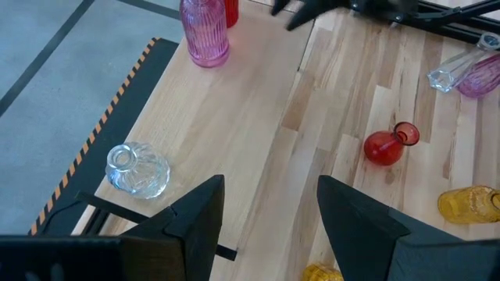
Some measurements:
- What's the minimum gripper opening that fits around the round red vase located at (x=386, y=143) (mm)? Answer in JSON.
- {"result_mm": 57}
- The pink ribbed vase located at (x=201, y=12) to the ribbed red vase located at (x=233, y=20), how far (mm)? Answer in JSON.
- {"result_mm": 116}
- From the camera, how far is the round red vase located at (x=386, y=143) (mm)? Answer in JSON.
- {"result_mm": 450}
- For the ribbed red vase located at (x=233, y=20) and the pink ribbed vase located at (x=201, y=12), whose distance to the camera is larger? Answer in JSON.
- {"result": "ribbed red vase"}
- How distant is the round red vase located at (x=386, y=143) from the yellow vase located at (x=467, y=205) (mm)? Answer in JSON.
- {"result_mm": 160}
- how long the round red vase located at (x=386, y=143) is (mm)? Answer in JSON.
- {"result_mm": 102}
